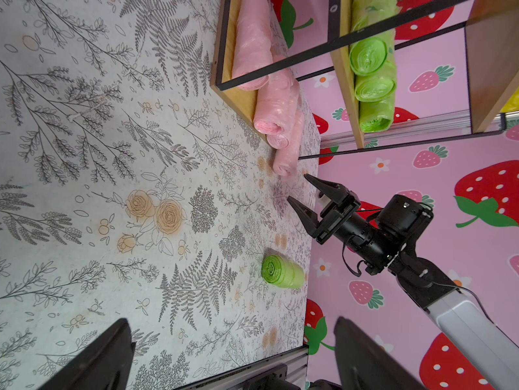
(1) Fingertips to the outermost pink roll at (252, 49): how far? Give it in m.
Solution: around 0.346 metres
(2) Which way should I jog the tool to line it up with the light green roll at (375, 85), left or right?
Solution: right
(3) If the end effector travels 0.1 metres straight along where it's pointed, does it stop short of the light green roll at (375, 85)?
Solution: yes
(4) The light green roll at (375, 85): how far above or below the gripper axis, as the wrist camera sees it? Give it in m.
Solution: 0.087 metres up
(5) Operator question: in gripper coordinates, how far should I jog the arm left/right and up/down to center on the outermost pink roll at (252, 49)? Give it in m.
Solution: 0.023 metres right, 0.131 metres up
